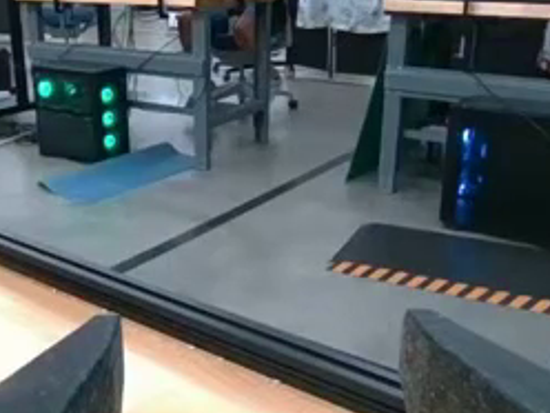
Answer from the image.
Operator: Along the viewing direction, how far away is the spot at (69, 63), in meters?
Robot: 3.785
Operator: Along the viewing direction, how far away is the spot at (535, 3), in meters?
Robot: 2.794
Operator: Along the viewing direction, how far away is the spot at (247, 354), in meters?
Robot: 0.443
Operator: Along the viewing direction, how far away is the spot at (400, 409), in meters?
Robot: 0.395
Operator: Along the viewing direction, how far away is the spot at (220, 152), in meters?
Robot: 3.956
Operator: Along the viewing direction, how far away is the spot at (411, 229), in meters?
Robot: 2.995
